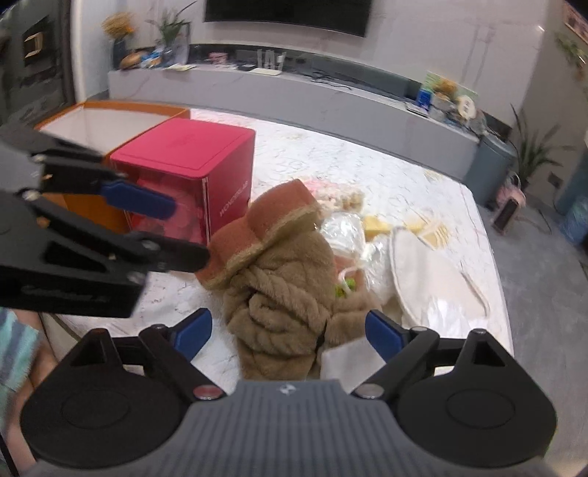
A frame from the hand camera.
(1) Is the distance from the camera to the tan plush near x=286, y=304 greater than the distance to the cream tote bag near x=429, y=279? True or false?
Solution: False.
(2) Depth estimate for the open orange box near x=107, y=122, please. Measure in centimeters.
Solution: Estimated at 37.9 centimeters.
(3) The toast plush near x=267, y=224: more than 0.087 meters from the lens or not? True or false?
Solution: True.
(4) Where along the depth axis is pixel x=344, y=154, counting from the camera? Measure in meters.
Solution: 0.526 meters from the camera.
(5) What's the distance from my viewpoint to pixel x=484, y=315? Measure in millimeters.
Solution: That's 259 millimeters.
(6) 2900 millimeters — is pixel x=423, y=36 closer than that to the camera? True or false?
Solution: True.
